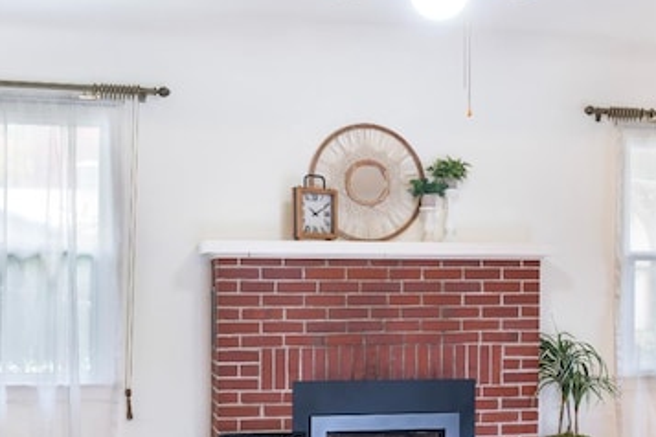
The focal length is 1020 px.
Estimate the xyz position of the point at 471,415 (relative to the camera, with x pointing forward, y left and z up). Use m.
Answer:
(5.04, -0.72, -0.99)

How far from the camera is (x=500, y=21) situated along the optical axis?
513cm

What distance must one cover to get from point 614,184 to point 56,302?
3002mm

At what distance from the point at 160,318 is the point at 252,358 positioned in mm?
531

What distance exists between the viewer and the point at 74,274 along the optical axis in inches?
192

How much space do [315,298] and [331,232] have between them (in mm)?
359

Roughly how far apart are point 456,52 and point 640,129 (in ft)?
3.65

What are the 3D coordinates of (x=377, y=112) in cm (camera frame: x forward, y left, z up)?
(533, -26, 55)

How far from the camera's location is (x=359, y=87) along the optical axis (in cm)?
532

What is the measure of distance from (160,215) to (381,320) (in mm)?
1211

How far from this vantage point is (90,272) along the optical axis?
16.3 feet

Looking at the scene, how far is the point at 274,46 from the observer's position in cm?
524

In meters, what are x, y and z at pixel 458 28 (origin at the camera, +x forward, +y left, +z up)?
(5.31, -0.67, 0.98)

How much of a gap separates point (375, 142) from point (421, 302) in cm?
87

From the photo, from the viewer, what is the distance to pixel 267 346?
4.88m

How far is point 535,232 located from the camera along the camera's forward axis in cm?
548

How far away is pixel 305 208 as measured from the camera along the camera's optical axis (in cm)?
508

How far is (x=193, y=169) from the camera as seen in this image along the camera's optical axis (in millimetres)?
5139
